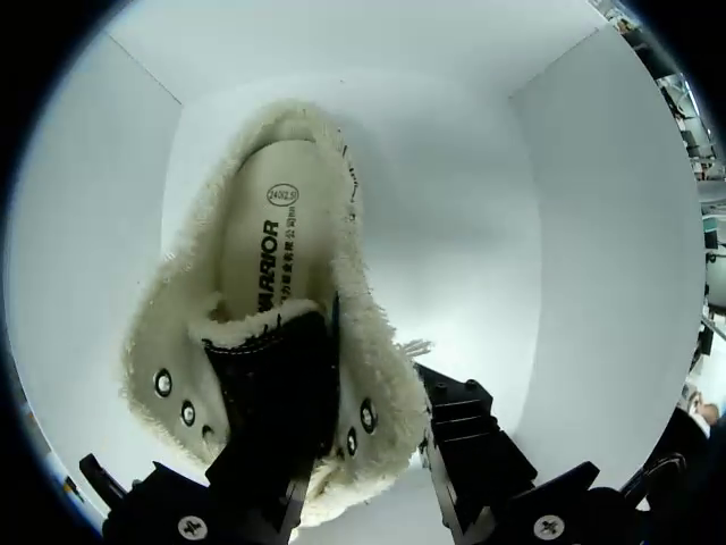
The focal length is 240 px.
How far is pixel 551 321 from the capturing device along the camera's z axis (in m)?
0.148

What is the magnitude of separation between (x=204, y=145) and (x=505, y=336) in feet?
0.836

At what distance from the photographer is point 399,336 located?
0.144m

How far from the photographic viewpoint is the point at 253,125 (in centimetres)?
11.6

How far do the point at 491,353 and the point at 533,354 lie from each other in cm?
5.2

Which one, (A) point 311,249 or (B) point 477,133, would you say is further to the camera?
(B) point 477,133

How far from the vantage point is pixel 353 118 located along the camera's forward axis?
128 millimetres

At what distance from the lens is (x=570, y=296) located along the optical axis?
12.9 cm

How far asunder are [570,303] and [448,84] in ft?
0.622

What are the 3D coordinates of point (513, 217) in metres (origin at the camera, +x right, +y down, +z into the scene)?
(0.105, -0.045, 0.150)

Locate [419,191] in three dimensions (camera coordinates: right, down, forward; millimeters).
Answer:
(30, -54, 138)

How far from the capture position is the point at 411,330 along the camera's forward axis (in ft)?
0.475

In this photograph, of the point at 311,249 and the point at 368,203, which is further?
the point at 368,203

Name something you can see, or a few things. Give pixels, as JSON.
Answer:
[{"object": "dark tongue", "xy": [277, 363]}]

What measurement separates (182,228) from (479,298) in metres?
0.201

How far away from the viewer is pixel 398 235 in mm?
139

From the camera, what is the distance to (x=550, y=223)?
142mm
